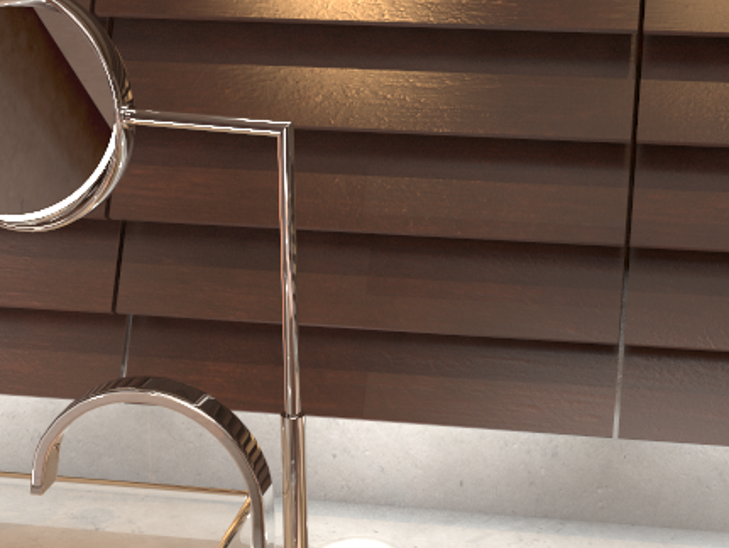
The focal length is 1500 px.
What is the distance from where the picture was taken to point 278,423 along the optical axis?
10.3 feet

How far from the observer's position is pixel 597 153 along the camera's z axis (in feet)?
9.03

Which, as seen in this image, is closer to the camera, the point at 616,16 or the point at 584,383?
the point at 616,16

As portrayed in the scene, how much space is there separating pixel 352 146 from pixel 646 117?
55 cm

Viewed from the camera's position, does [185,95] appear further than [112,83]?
Yes

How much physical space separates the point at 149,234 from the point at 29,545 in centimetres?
178

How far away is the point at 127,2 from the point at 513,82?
71 cm

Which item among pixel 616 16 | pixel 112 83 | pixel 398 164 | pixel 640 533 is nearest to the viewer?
pixel 112 83

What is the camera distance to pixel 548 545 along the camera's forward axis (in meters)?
2.97

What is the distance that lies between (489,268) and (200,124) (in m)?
1.80

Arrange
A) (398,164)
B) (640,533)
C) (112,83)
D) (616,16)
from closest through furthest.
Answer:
(112,83), (616,16), (398,164), (640,533)

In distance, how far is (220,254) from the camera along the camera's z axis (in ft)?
9.62

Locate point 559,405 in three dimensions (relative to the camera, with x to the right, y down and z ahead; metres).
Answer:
(0.37, 0.25, 2.85)

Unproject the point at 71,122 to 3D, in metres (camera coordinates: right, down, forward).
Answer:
(-0.21, -0.11, 1.12)

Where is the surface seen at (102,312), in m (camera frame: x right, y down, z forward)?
(-0.51, 0.08, 2.96)

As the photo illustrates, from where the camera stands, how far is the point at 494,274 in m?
2.83

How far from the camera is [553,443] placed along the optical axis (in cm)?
304

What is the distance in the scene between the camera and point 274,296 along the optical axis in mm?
2897

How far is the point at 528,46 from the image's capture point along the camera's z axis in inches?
107

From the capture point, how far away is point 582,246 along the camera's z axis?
2.82 meters

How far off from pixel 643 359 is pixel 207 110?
940 millimetres

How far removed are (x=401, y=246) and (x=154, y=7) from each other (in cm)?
63

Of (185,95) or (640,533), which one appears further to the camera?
(640,533)
